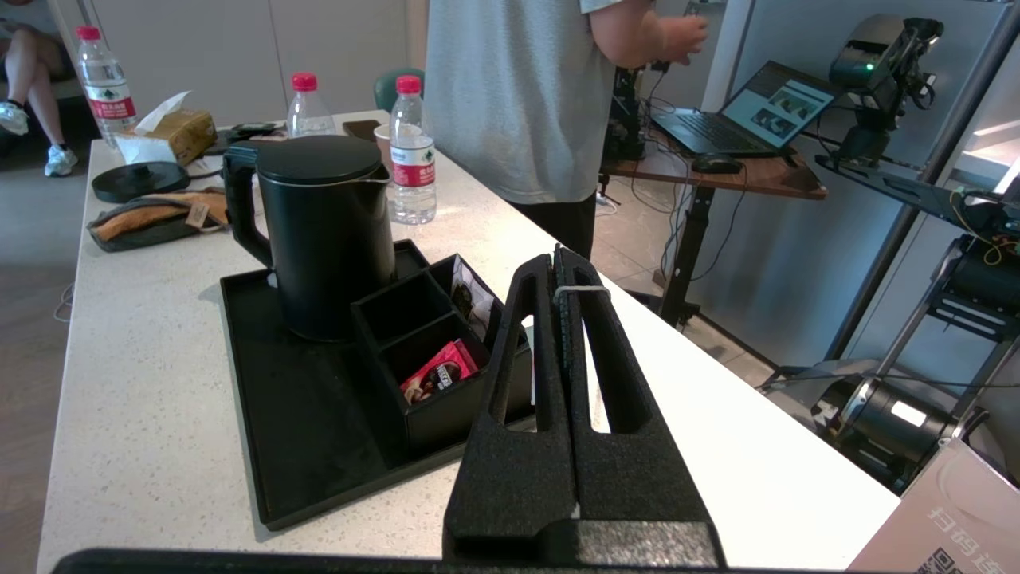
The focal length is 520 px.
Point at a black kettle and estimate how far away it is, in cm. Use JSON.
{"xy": [323, 176], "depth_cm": 47.7}
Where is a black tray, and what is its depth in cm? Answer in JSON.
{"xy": [331, 453], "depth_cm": 44.6}
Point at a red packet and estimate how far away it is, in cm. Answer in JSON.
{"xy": [451, 365], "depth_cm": 46.9}
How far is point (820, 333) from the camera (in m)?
1.587
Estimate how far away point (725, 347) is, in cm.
185.0
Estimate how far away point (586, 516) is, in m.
0.068
